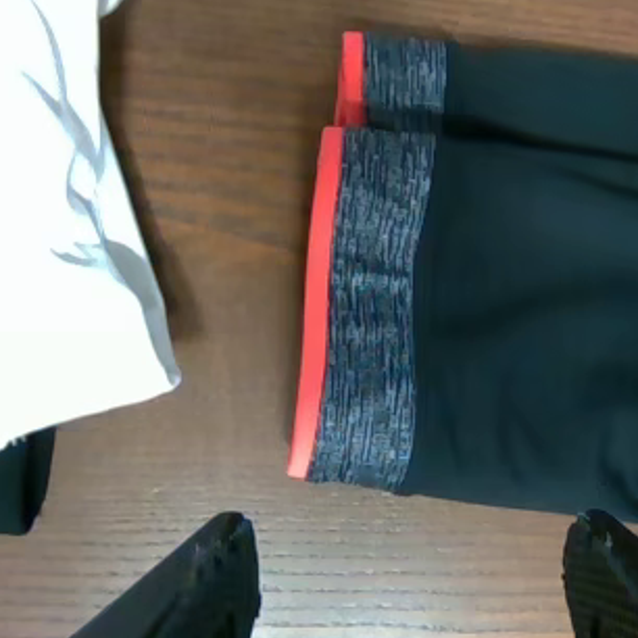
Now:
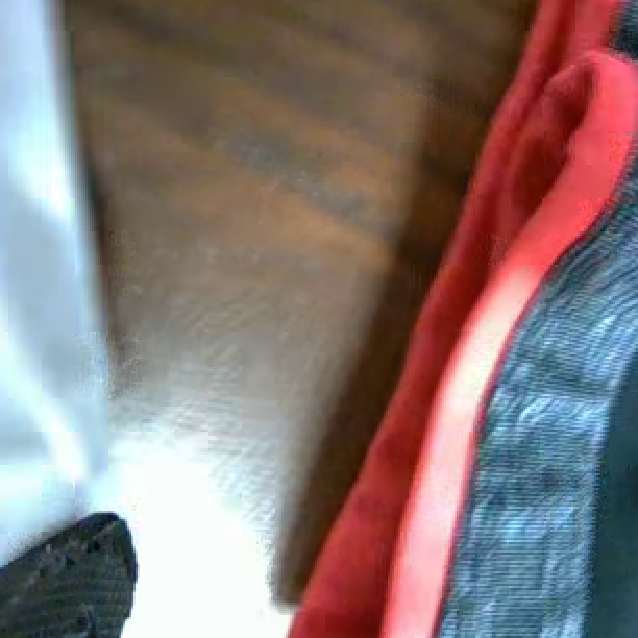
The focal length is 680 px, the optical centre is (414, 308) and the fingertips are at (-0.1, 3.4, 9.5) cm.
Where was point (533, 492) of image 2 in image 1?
[368, 320]
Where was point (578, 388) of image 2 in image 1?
[383, 272]
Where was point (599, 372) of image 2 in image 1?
[394, 264]
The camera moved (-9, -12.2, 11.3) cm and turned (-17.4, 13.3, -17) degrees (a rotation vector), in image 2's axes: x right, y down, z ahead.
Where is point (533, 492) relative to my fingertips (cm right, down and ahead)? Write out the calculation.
Same point in image 1: (368, 320)
Lens distortion: small
With the camera's turn undone = (368, 320) rotated by (17.4, -13.3, 17) degrees = (230, 65)
Shift in y = 65 - 492 = -427 px
Pixels from centre = 65 - 308 = -243 px
Depth = (focal length × move down - pixels from centre × move ahead) / shift = (680 × (-12.2) - (-243) × 11.3) / (-427) = (-8296 - (-2745.9)) / (-427) = -5550.1 / (-427) = 13.0 cm
Right of the camera = (x - centre x) × depth / focal length = (533 - 414) × 13.0 / 680 = 2.3 cm
Down from the camera = (y - centre y) × depth / focal length = (492 - 308) × 13.0 / 680 = 3.5 cm
Offset = (right, down, depth) - fingertips = (2.3, 3.5, 13.0) - (-0.1, 3.4, 9.5) = (2.4, 0.1, 3.5) cm
Between the fingers? no
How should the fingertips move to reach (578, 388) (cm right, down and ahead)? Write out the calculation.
Same point in image 1: (383, 272)
Lens distortion: small
With the camera's turn undone = (383, 272) rotated by (17.4, -13.3, 17) degrees = (260, 18)
Shift in y = 18 - 388 = -370 px
Pixels from centre = 18 - 308 = -290 px
Depth = (focal length × move down - pixels from centre × move ahead) / shift = (680 × (-12.2) - (-290) × 11.3) / (-370) = (-8296 - (-3277)) / (-370) = -5019 / (-370) = 13.6 cm
Right of the camera = (x - centre x) × depth / focal length = (578 - 414) × 13.6 / 680 = 3.3 cm
Down from the camera = (y - centre y) × depth / focal length = (388 - 308) × 13.6 / 680 = 1.6 cm
Offset = (right, down, depth) - fingertips = (3.3, 1.6, 13.6) - (-0.1, 3.4, 9.5) = (3.4, -1.8, 4.1) cm
Between the fingers? no
